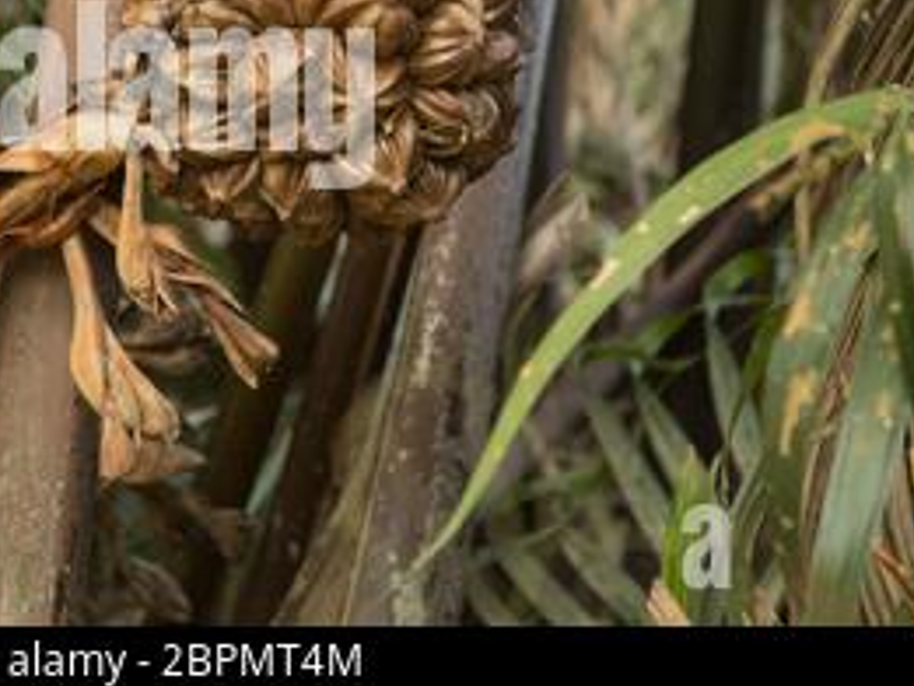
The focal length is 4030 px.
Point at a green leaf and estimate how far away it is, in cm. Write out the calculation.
Location: (649, 253)
Endpoints: (414, 572), (870, 92)
Span in the image = √((870 - 414)² + (572 - 92)²) = 662 px
True span ≈ 42.6 cm
Depth = focal length · true span / span in the image = 4030 · 42.6 / 662 = 259.3 cm
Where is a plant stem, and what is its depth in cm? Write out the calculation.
Location: (260, 400)
Endpoints: (197, 607), (306, 246)
Span in the image = √((306 - 197)² + (607 - 246)²) = 377 px
True span ≈ 37.2 cm
Depth = focal length · true span / span in the image = 4030 · 37.2 / 377 = 397.7 cm
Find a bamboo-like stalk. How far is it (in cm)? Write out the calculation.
Location: (320, 418)
Endpoints: (250, 624), (383, 236)
Span in the image = √((383 - 250)² + (624 - 236)²) = 410 px
True span ≈ 40.5 cm
Depth = focal length · true span / span in the image = 4030 · 40.5 / 410 = 398.1 cm
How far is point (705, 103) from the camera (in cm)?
449.5
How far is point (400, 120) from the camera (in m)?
2.780
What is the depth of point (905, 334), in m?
2.533
